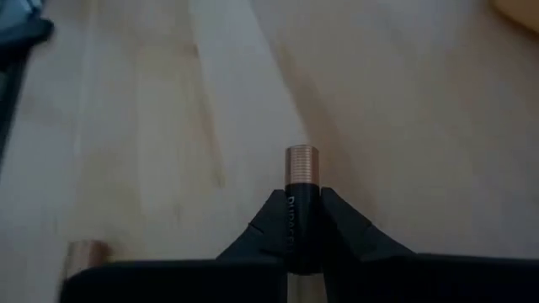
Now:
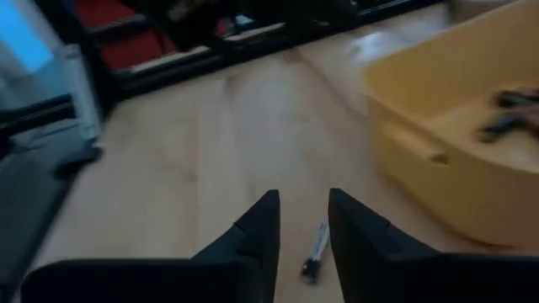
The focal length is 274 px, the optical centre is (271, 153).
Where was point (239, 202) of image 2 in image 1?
[271, 79]
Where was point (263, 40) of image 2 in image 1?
out of view
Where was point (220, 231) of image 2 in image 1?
[250, 124]
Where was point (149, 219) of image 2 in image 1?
[140, 114]
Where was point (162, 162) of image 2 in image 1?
[141, 33]
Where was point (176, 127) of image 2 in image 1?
out of view
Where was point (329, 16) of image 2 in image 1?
moved
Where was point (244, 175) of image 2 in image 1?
[271, 39]
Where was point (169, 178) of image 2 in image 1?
[157, 54]
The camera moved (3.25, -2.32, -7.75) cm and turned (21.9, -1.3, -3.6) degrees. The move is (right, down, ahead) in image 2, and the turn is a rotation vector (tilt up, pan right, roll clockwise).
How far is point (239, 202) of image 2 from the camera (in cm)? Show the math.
Same point in image 1: (271, 79)
Lens distortion: small
Corrected for the turn = (271, 79) rotated by (-21.9, 1.3, 3.6) degrees = (278, 186)
Shift in x = 278 − 239 = 39 px
Pixels from centre = 278 − 271 = 7 px
Depth = (focal length × move right − pixels from centre × move ahead) / shift = (274 × 3.25 − 7 × (-7.75)) / 39 = (890.5 − (-54.25)) / 39 = 944.75 / 39 = 24.2 cm
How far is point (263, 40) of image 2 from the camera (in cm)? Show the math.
Same point in image 1: out of view, so can't triangulate
Depth ≈ 48.7 cm
